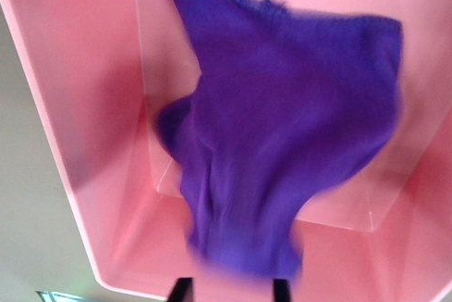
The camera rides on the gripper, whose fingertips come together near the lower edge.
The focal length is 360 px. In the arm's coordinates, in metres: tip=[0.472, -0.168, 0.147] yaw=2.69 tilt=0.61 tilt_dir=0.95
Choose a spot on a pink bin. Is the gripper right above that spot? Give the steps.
Pink bin: pixel (390, 239)
Where the gripper would land: (254, 183)
Offset right in the image ≈ 0.112 m
Offset up in the image ≈ -0.095 m
Image right, in the arm's axes = (cos(yaw), sin(yaw)) = (cos(2.69), sin(2.69)) = (-0.900, 0.436)
Image up, in the arm's axes = (-sin(yaw), cos(yaw)) = (-0.436, -0.900)
Move = offset right × image right + offset up × image up = 0.112 × (-0.900, 0.436) + (-0.095) × (-0.436, -0.900) = (-0.059, 0.134) m
New position = tip + move = (0.472, -0.168) + (-0.059, 0.134) = (0.413, -0.034) m
Length of the move = √((-0.059)² + 0.134²) = 0.146 m
Lined up (within 0.02 m)? 0.146 ≥ 0.02, so no
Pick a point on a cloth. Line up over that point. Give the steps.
Cloth: pixel (291, 107)
Where the gripper would land: (254, 183)
Offset right in the image ≈ 0.020 m
Offset up in the image ≈ 0.039 m
Image right, in the arm's axes = (cos(yaw), sin(yaw)) = (cos(2.69), sin(2.69)) = (-0.900, 0.436)
Image up, in the arm's axes = (-sin(yaw), cos(yaw)) = (-0.436, -0.900)
Move = offset right × image right + offset up × image up = 0.020 × (-0.900, 0.436) + 0.039 × (-0.436, -0.900) = (-0.035, -0.026) m
New position = tip + move = (0.472, -0.168) + (-0.035, -0.026) = (0.437, -0.194) m
Length of the move = √((-0.035)² + (-0.026)²) = 0.044 m
Lined up already (within 0.02 m)? 0.044 ≥ 0.02, so no
